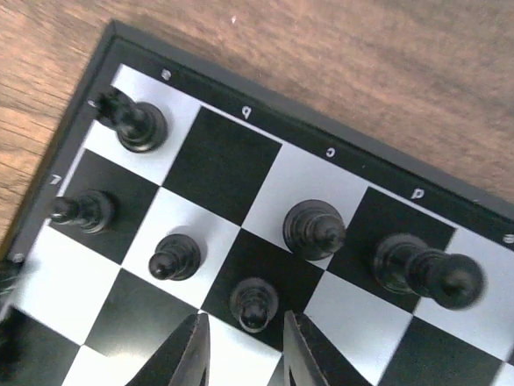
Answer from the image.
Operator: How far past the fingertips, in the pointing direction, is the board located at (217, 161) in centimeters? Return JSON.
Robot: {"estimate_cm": 4.2}
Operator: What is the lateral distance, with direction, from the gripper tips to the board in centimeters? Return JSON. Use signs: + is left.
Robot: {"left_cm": 1.0}
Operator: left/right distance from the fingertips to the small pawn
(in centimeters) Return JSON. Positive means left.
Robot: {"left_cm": -0.2}
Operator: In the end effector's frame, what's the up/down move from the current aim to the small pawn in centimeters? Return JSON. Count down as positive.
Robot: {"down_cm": -0.7}
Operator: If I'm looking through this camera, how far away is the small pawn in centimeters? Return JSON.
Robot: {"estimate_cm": 9.6}
